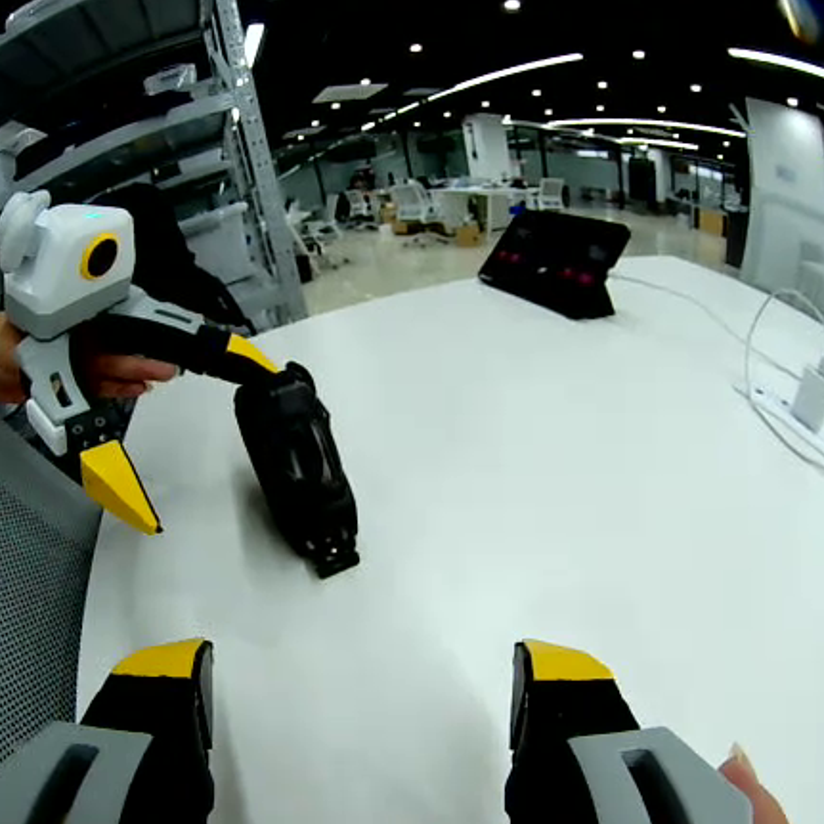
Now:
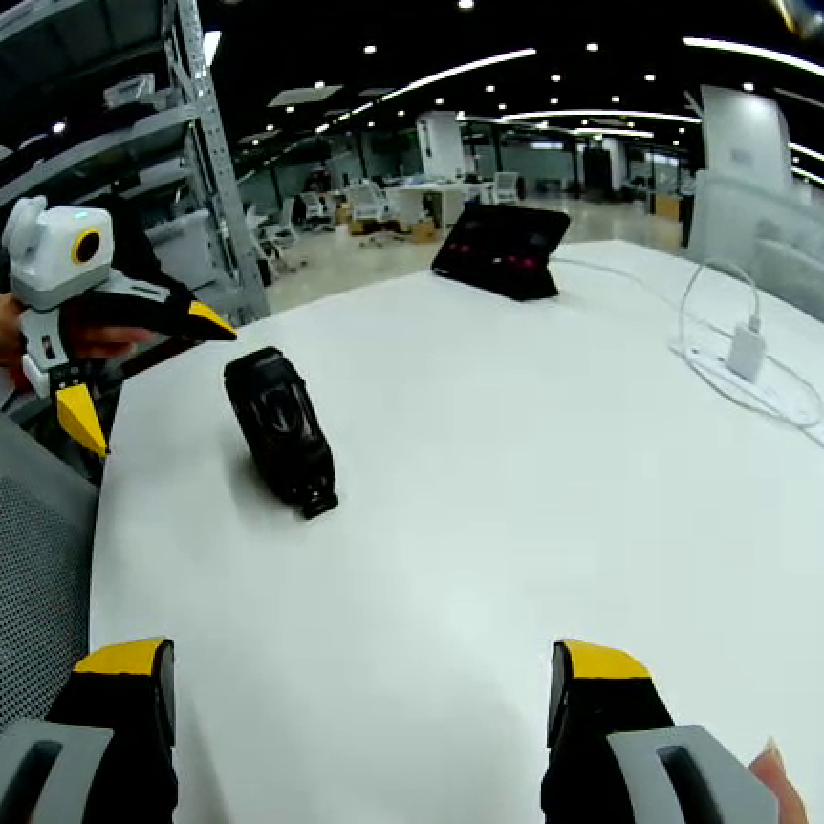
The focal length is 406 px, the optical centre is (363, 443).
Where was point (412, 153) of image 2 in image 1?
[457, 155]
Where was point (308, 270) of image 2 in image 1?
[350, 268]
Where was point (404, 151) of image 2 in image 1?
[449, 153]
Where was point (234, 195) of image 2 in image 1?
[273, 190]
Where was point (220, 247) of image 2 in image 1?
[259, 241]
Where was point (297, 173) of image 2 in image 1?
[342, 170]
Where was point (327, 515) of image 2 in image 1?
[346, 573]
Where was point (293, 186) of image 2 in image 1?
[338, 183]
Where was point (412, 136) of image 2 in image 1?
[457, 138]
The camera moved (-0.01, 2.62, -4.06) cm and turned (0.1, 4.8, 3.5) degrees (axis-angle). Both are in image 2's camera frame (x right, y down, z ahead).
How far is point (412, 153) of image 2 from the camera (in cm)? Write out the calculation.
Match in image 1: (457, 155)
Lens distortion: too large to triangulate
Depth ≈ 498.3 cm
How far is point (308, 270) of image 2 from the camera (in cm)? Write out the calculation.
Match in image 1: (350, 268)
Lens distortion: too large to triangulate
Depth ≈ 351.2 cm
